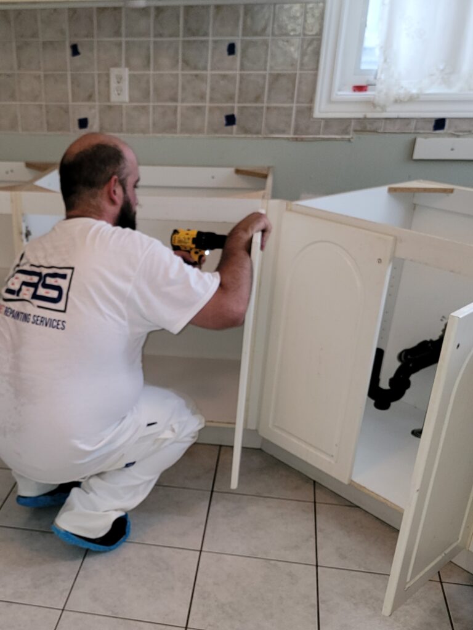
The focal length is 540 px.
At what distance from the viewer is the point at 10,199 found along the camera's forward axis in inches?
59.5

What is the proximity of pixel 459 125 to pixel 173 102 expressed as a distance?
3.37 ft

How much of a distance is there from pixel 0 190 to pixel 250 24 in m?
1.03

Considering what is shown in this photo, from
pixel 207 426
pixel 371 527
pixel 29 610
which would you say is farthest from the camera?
pixel 207 426

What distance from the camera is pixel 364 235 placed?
1330mm

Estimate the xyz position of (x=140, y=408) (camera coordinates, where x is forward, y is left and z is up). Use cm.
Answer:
(140, 25, -24)

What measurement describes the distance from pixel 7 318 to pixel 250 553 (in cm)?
86

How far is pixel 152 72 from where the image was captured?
1.97 m

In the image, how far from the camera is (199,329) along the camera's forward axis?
7.14 ft

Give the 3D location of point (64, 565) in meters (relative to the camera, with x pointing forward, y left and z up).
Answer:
(1.37, 0.44, -0.64)

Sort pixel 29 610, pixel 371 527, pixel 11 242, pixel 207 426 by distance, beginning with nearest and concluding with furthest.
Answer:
pixel 29 610 → pixel 371 527 → pixel 207 426 → pixel 11 242

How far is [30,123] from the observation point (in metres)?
2.09

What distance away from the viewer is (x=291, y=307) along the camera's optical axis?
154 cm

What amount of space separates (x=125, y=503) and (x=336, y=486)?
0.65m

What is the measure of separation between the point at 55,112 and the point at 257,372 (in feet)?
4.19

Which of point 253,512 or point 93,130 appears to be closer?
point 253,512

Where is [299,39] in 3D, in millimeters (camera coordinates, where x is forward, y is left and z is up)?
(1877, -217, 960)

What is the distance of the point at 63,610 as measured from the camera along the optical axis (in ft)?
4.08

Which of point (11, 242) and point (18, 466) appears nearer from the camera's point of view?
point (18, 466)

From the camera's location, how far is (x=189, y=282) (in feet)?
3.94

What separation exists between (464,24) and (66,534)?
1.90m

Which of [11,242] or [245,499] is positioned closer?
[245,499]

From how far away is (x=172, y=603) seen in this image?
127cm
